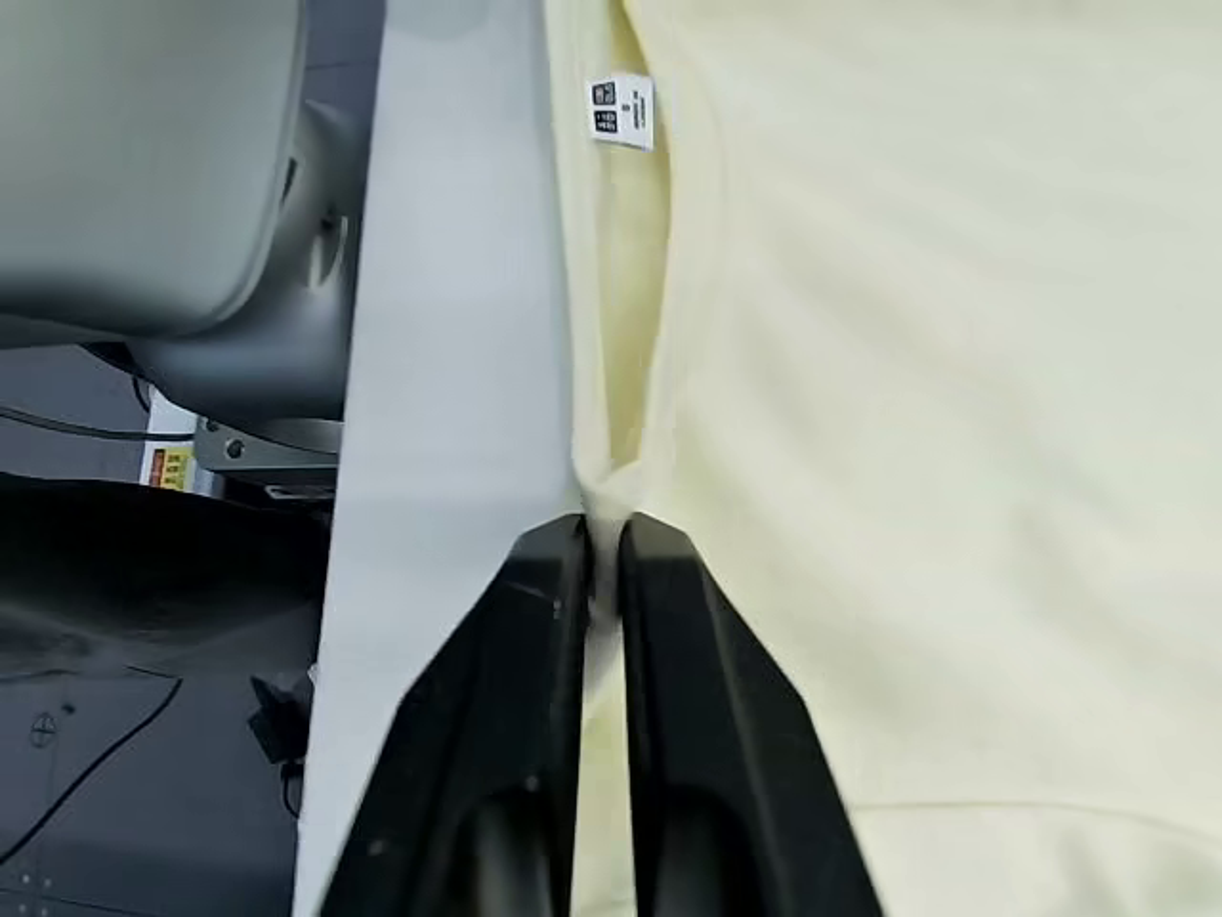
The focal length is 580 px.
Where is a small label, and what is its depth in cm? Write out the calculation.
Position in the image: (623, 109)
Opposite edges: (620, 75), (620, 144)
Size in pixels = 144 - 75 = 69 px
Real size ~ 1.9 cm
Distance from the camera = focal length * real size / size in pixels = 580 * 1.9 / 69 = 16.0 cm
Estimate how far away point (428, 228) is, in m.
0.168
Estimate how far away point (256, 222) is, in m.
0.135
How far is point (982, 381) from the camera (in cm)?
14.1
